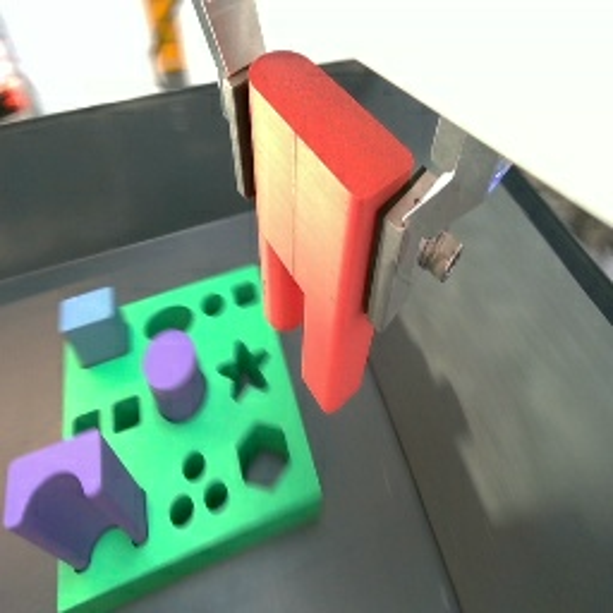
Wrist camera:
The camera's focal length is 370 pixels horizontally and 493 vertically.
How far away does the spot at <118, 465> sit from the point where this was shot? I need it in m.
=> That's 0.293 m.
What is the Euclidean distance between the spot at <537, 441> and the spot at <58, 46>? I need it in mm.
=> Looks like 705 mm.
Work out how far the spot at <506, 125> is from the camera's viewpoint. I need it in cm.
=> Maybe 6.7 cm.
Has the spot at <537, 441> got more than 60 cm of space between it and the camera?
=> No.
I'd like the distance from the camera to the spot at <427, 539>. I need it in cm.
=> The camera is 37.5 cm from the spot at <427, 539>.
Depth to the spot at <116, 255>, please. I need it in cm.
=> The spot at <116, 255> sits about 55.0 cm away.
